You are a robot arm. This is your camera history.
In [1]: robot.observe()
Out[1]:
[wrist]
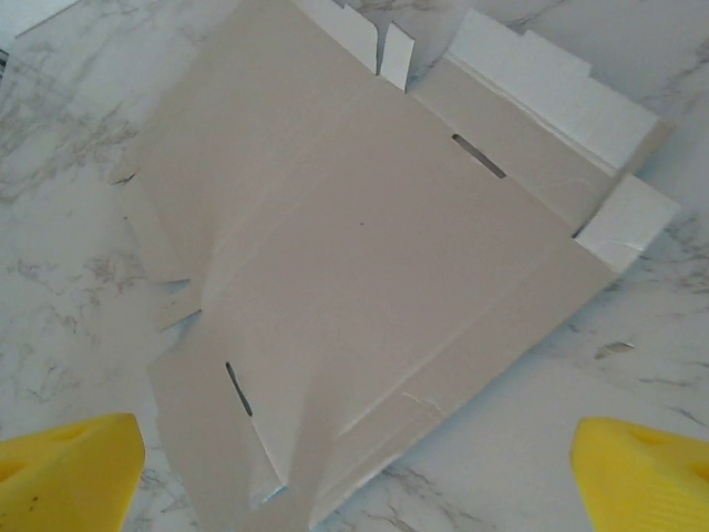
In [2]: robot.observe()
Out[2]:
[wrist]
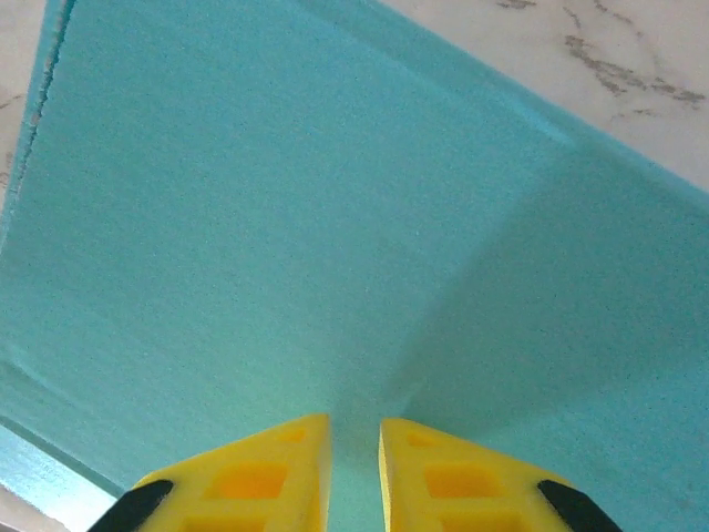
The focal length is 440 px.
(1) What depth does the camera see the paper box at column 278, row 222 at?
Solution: 10.6 centimetres.
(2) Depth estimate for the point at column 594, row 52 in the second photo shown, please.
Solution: 9.0 centimetres from the camera.
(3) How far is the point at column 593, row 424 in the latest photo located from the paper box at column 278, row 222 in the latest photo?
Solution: Close to 9.4 centimetres.
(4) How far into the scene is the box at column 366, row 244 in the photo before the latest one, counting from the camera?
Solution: Roughly 25.1 centimetres.
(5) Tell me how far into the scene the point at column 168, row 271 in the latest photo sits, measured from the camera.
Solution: Roughly 10.8 centimetres.
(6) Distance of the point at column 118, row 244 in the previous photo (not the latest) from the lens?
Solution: That's 36.8 centimetres.
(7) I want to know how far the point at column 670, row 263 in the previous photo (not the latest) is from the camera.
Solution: I'd estimate 17.9 centimetres.
